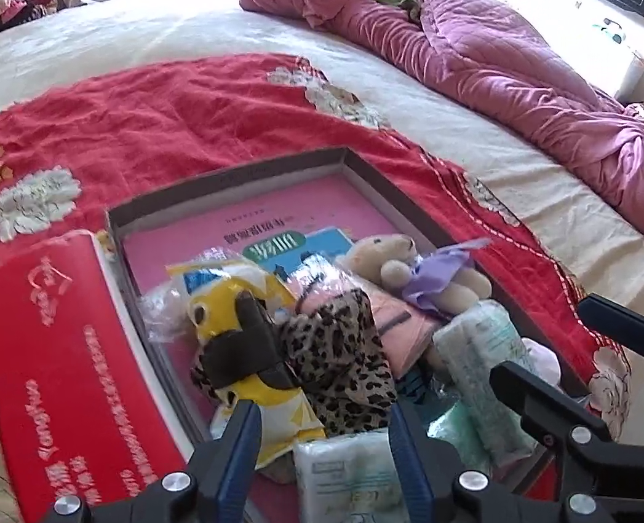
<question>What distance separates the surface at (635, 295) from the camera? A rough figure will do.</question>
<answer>14 inches</answer>
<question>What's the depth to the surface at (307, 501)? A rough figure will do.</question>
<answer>5 inches</answer>
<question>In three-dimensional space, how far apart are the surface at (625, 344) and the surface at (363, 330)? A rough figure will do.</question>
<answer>6 inches</answer>
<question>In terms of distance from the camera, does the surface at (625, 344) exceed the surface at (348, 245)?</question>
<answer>No</answer>
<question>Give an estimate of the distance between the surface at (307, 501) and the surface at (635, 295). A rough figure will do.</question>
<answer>18 inches</answer>
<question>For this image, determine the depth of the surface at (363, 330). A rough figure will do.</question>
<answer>8 inches</answer>
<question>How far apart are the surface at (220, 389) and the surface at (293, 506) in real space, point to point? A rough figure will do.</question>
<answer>3 inches</answer>
